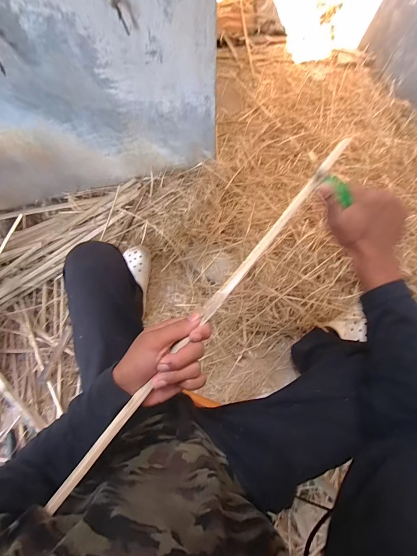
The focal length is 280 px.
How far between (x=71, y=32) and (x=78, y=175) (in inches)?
17.15

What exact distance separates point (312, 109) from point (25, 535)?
130.3 cm

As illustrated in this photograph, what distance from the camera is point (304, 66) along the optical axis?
1.156 metres

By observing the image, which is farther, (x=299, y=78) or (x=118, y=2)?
(x=299, y=78)

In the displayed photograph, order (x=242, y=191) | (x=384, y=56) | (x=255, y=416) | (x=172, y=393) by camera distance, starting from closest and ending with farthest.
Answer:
(x=172, y=393), (x=255, y=416), (x=242, y=191), (x=384, y=56)

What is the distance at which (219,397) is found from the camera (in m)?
0.820

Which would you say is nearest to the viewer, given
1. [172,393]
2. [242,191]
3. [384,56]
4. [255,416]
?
[172,393]

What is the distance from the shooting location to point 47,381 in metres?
0.838

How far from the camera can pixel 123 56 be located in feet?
1.975

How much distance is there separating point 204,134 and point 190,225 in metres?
0.277

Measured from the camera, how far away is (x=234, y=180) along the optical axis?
2.930ft

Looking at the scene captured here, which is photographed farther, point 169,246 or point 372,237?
point 169,246

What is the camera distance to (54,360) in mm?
851

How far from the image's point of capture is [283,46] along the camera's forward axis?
3.894 ft

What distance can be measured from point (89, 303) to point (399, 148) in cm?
92.2

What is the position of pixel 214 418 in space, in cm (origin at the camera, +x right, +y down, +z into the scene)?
(1.2, 25.9, 51.4)

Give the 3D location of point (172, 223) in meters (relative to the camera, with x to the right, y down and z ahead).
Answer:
(-0.120, -0.181, 0.934)

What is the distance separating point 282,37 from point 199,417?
1.494 metres

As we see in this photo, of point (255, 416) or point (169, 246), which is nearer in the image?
point (255, 416)

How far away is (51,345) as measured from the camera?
858 mm

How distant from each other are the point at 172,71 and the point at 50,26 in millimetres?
250

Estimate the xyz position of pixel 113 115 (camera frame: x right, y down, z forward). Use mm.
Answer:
(-248, -427, 733)

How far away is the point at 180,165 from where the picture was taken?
95.8cm
